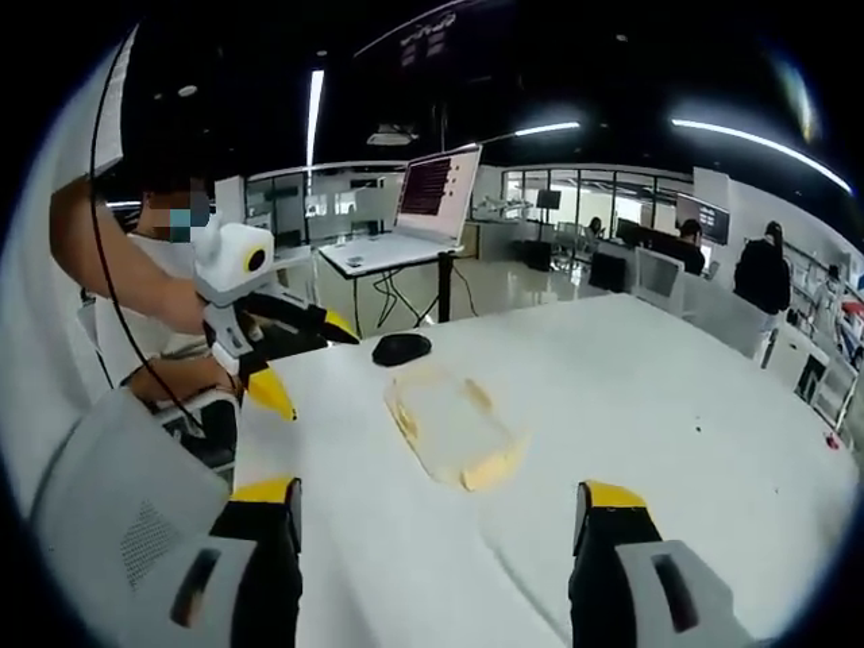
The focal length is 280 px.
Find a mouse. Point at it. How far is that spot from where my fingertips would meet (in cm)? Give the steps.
Where the fingertips would meet: at (457, 461), depth ≈ 12.8 cm
Mouse: at (397, 350), depth ≈ 45.8 cm
Ahead = object depth − fingertip depth = 45.8 − 12.8 = 33.0 cm
Right of the fingertips ≈ -7.0 cm
Down from the fingertips ≈ -4.8 cm
Total distance = √(ahead² + right² + down²) = √(33.0² + (-7.0)² + (-4.8)²) = 34.1 cm
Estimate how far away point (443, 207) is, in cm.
60.4
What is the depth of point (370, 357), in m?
0.481
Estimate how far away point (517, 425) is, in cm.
32.9
